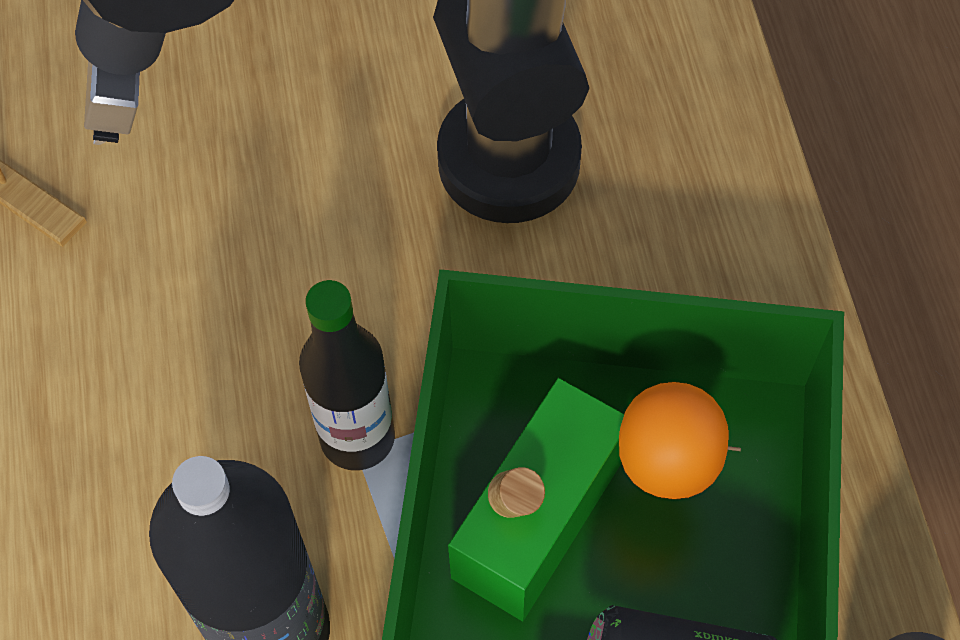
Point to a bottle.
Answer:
(236, 554)

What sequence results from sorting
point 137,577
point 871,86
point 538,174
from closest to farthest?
point 137,577 → point 538,174 → point 871,86

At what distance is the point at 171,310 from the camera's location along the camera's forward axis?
4.165 ft

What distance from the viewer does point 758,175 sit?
4.338ft

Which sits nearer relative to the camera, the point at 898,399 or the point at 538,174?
the point at 538,174

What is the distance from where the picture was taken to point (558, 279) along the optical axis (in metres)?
1.28

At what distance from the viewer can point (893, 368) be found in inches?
83.64

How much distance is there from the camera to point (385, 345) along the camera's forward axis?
1253 millimetres

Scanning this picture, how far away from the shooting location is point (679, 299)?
44.64 inches

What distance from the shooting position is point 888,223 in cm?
222.9

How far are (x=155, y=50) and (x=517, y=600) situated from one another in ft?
1.50

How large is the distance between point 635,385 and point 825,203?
3.628ft

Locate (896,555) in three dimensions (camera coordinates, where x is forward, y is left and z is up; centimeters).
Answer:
(116.8, -31.7, -17.9)

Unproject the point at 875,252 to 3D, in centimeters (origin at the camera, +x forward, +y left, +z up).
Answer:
(220.7, -56.8, 9.7)

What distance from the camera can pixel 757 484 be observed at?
1192 mm

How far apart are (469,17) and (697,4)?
1.131 feet

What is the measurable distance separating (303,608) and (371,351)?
0.598 ft

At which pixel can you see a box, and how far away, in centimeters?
(572, 487), 110.7 centimeters

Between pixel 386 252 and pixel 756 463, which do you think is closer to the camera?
pixel 756 463
